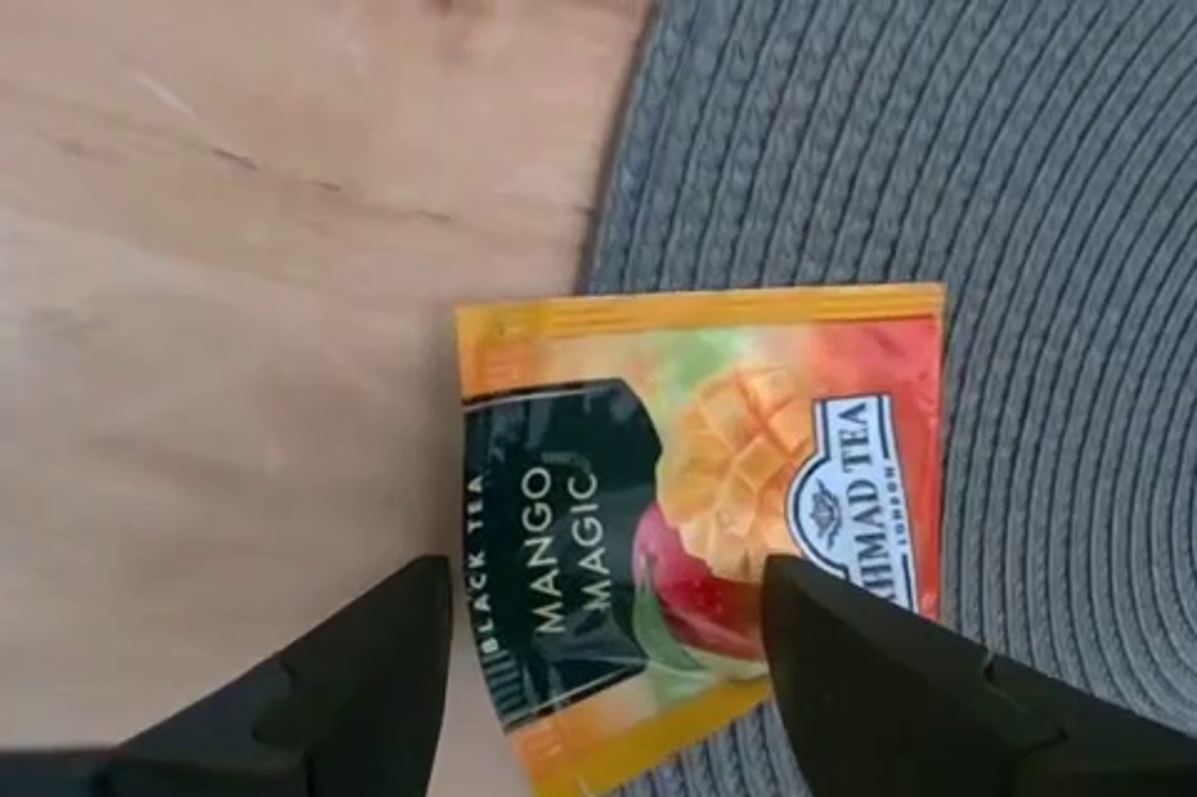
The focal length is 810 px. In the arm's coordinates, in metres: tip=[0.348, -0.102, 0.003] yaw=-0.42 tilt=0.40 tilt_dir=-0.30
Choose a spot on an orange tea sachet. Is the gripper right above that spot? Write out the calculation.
Orange tea sachet: pixel (705, 424)
Spot straight below the gripper: (611, 596)
Offset right in the picture ≈ 0.011 m
Offset up in the picture ≈ 0.025 m
Picture right, in the arm's axes = (cos(yaw), sin(yaw)) = (cos(-0.42), sin(-0.42)) = (0.913, -0.408)
Picture up, in the arm's axes = (-sin(yaw), cos(yaw)) = (0.408, 0.913)
Move = offset right × picture right + offset up × picture up = 0.011 × (0.913, -0.408) + 0.025 × (0.408, 0.913) = (0.020, 0.018) m
Target = tip + move = (0.348, -0.102) + (0.020, 0.018) = (0.368, -0.084) m
Distance to move = √(0.020² + 0.018²) = 0.027 m
Lined up (within 0.02 m)? 0.027 ≥ 0.02, so no
